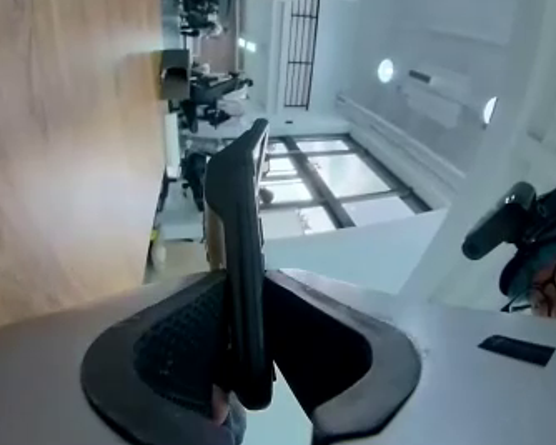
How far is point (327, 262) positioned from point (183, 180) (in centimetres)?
187.4

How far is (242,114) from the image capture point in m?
5.230

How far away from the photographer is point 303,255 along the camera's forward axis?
3.092m

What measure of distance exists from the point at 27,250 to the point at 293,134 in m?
6.345

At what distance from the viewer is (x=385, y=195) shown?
4.650 m

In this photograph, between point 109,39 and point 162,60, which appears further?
point 162,60

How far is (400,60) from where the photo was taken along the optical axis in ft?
16.349

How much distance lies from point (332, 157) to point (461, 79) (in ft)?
9.964

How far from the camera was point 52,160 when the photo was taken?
15.0 centimetres

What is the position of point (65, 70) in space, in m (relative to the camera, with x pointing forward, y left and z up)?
(0.145, 0.185, 0.121)

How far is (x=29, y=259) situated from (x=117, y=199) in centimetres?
20.0

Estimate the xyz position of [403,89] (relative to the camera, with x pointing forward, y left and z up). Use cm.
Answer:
(508.0, -302.3, 288.1)

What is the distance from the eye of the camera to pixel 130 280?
0.362 m

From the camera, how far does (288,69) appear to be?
566.3 centimetres

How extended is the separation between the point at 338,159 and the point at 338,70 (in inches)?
107.30

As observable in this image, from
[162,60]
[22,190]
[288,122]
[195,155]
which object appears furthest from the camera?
[288,122]

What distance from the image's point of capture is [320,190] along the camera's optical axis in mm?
4547

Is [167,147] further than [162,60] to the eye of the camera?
Yes

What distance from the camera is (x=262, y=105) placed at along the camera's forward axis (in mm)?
6208

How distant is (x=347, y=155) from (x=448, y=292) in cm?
394.2

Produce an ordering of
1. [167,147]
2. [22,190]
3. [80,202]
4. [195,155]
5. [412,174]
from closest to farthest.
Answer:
[22,190] → [80,202] → [167,147] → [195,155] → [412,174]

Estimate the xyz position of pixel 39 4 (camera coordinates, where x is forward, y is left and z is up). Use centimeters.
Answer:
(8.6, 17.2, 14.5)

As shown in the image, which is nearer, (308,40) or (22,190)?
(22,190)
